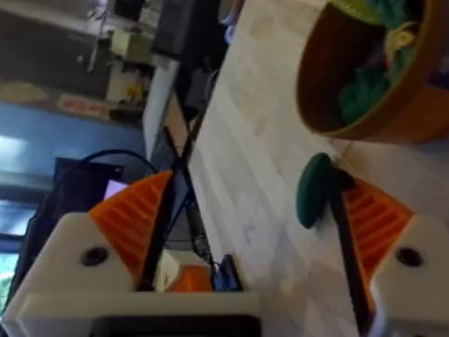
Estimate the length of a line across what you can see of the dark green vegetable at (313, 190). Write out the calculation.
Real size: about 8.9 cm
Edges: (304, 226), (324, 153)
Size in the image = sqrt((324 - 304)^2 + (226 - 153)^2) = 76 px
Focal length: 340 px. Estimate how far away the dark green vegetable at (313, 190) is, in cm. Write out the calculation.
Distance from the camera = focal length * real size / size in the image = 340 * 8.9 / 76 = 39.8 cm
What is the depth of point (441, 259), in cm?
14.0
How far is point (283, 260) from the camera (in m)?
0.47
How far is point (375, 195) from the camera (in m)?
0.18
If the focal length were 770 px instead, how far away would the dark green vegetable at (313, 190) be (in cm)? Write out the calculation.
Distance from the camera = focal length * real size / size in the image = 770 * 8.9 / 76 = 90.2 cm
